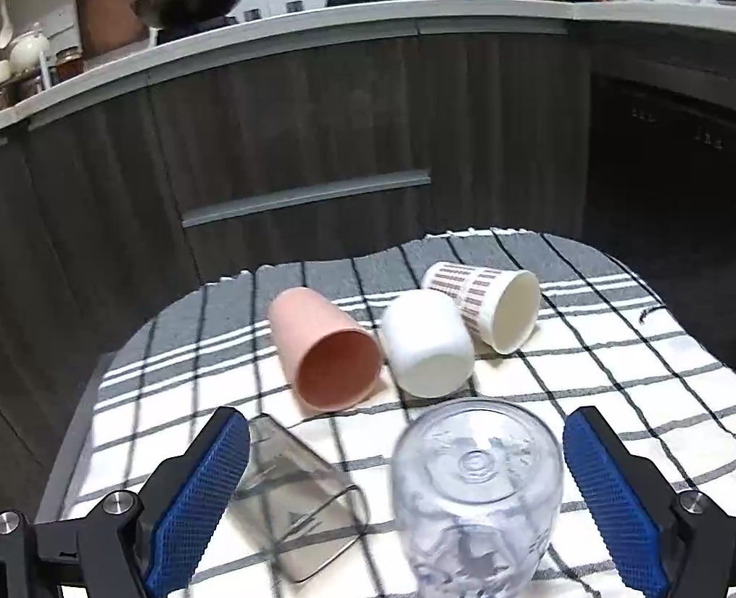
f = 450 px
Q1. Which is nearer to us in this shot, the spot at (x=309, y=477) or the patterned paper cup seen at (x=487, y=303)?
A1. spot at (x=309, y=477)

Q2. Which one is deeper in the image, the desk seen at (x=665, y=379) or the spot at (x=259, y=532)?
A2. desk seen at (x=665, y=379)

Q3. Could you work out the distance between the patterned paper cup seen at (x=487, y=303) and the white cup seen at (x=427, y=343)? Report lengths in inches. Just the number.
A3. 2.6

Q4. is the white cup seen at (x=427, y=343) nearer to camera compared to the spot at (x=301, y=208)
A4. Yes

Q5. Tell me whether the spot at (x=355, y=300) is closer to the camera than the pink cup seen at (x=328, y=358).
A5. No

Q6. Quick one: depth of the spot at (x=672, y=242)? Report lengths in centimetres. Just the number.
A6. 72.9

